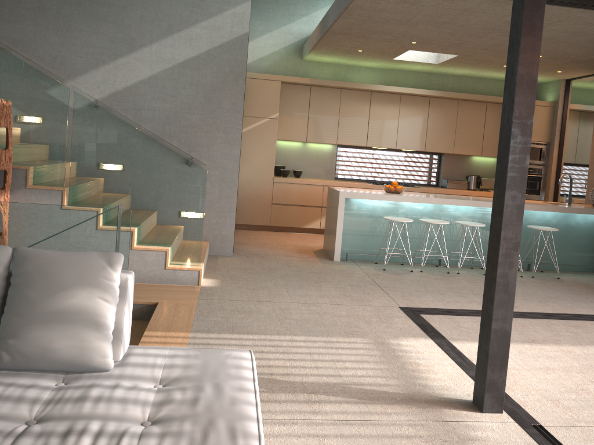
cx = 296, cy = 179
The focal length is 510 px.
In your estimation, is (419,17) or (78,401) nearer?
(78,401)

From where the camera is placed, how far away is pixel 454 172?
31.0ft

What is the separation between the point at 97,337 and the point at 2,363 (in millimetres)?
384

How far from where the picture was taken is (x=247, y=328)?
3896 millimetres

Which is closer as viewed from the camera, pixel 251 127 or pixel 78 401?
pixel 78 401

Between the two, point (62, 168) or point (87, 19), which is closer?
point (62, 168)

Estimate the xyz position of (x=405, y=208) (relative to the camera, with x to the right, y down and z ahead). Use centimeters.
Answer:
(143, 39, 679)

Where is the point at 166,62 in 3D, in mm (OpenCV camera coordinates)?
(-1564, -1403, 6130)

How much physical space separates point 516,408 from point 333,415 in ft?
3.58

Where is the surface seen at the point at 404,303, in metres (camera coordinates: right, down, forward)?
(1.02, 1.19, 4.88)

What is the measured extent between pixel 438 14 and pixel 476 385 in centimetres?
396

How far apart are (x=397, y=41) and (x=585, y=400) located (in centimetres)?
499

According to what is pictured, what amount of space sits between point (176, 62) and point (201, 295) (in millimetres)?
2945

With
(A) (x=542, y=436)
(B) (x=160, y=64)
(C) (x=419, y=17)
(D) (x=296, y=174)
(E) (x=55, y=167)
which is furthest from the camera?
(D) (x=296, y=174)

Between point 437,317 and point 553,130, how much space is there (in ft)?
18.9

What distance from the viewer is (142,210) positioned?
194 inches

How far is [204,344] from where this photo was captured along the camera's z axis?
3.52 m

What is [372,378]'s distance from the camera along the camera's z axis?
3.18m

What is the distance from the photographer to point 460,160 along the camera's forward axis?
9.45 m

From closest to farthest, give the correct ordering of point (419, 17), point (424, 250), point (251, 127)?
point (419, 17) → point (424, 250) → point (251, 127)

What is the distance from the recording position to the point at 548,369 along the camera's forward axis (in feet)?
11.8

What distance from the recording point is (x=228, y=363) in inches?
91.1

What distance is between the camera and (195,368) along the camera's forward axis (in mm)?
2238
